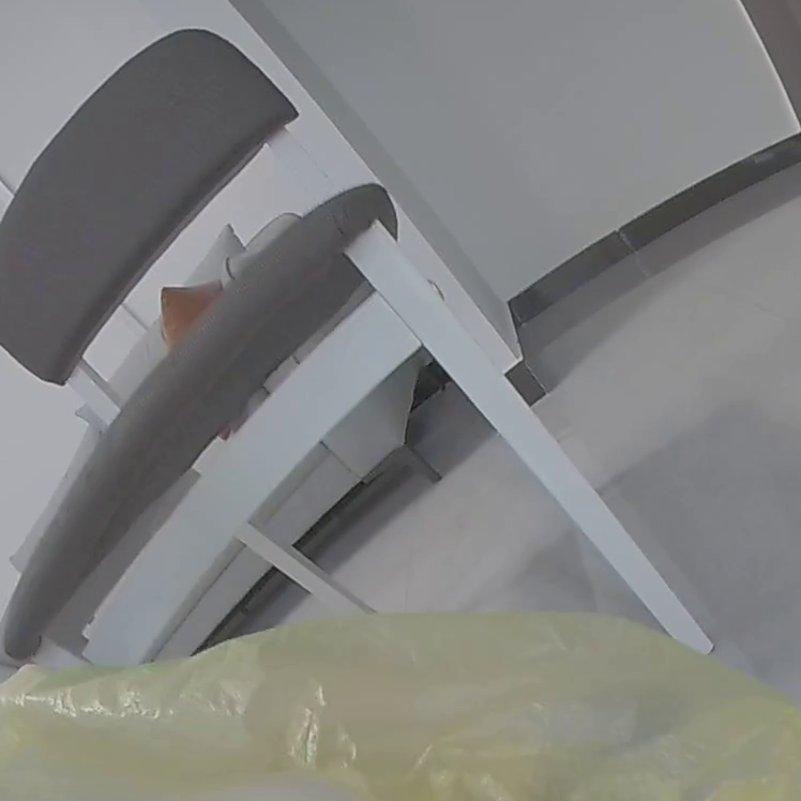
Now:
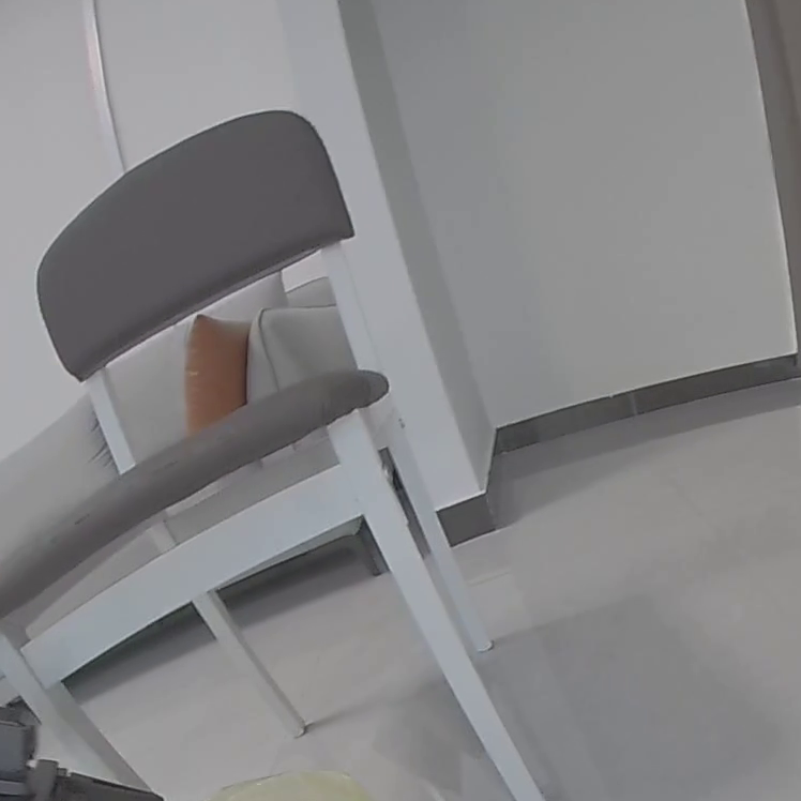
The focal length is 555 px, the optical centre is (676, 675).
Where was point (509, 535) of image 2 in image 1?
[561, 396]
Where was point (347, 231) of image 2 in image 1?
[289, 114]
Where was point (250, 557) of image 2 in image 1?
[298, 452]
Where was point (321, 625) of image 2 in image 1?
[399, 550]
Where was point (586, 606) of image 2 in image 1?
[674, 434]
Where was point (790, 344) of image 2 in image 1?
[791, 124]
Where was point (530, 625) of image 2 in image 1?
[621, 471]
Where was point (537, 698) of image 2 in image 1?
[656, 539]
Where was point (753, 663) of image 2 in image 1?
out of view
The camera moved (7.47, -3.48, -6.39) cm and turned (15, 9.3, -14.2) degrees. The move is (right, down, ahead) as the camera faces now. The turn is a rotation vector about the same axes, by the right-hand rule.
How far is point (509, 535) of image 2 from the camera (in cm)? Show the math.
In image 1: (561, 396)
Lens distortion: too large to triangulate
Estimated depth ≈ 119.2 cm
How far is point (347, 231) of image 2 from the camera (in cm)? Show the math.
In image 1: (289, 114)
Lens distortion: too large to triangulate
Estimated depth ≈ 46.7 cm
